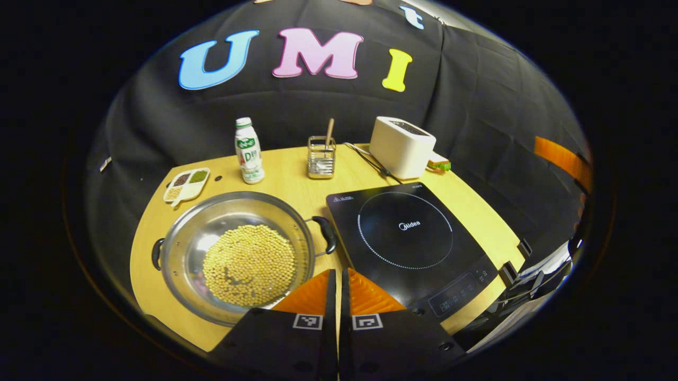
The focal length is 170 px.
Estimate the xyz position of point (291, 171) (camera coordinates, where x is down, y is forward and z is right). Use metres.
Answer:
(-0.079, 0.509, -0.147)

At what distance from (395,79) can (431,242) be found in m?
0.836

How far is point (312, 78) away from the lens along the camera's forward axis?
51.7cm

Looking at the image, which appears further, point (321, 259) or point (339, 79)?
point (339, 79)

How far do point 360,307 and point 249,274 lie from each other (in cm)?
24.3

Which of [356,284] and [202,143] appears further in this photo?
[202,143]

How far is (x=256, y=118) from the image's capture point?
54.4 cm

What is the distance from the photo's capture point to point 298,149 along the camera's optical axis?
2.096 feet

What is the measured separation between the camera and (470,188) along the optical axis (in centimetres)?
49.8

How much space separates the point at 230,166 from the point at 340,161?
0.397 m

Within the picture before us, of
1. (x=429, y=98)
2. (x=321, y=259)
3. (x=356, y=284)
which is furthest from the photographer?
(x=429, y=98)

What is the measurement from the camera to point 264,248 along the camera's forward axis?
0.938ft

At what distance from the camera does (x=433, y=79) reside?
0.651m

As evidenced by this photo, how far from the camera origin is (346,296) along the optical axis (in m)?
0.092

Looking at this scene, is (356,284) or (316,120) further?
(316,120)

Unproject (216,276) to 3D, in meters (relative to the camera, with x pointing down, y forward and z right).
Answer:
(0.169, 0.211, -0.219)

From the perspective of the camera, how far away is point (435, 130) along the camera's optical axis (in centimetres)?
76.9

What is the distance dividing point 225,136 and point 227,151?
0.252 feet

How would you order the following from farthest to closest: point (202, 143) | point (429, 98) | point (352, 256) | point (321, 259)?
point (429, 98), point (202, 143), point (321, 259), point (352, 256)

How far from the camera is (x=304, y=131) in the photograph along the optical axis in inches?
26.21

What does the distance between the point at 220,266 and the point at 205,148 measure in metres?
0.561

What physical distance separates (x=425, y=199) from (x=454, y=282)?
0.224m

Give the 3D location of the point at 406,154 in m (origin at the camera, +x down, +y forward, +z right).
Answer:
(-0.126, 0.440, 0.193)
